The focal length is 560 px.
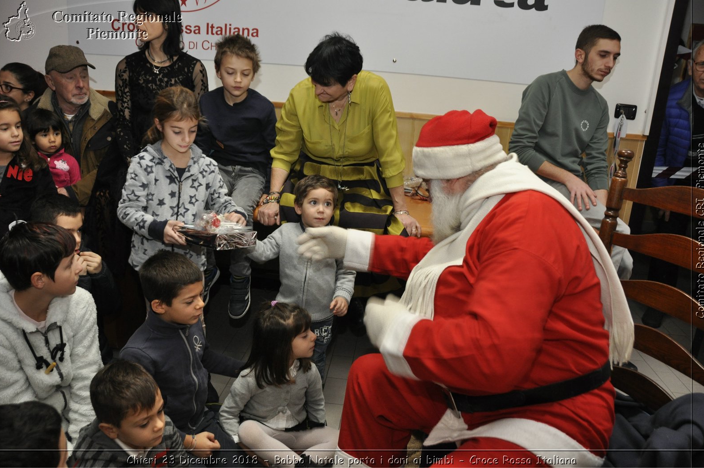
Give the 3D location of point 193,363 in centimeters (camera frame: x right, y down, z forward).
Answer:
(-66, 54, 233)

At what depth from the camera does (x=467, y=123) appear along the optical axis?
1.89 m

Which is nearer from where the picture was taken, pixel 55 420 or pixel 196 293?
pixel 55 420

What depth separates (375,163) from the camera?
351 centimetres

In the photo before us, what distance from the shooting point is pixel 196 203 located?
2.94 m

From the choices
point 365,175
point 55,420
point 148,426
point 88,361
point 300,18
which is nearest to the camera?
point 55,420

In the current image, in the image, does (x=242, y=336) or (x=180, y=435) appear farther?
(x=242, y=336)

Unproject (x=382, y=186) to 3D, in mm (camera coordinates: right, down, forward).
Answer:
(190, -292, 3465)

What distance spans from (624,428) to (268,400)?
1.39m

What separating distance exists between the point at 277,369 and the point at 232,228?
777mm

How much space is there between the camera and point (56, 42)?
4.44 metres

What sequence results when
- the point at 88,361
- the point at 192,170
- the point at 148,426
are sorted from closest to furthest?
the point at 148,426
the point at 88,361
the point at 192,170

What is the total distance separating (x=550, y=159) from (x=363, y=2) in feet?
5.82

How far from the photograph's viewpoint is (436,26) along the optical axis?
4.09 metres

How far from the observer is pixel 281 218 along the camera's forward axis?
10.7 ft

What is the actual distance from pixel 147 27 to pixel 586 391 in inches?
121

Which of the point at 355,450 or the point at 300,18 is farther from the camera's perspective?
the point at 300,18

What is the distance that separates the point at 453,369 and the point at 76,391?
1528 millimetres

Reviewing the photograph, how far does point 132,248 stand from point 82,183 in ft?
2.59

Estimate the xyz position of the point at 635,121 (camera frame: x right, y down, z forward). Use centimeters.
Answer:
(214, -85, 421)

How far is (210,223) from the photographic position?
9.09ft

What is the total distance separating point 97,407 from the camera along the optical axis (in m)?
1.77

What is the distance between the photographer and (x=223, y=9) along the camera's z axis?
13.8 ft
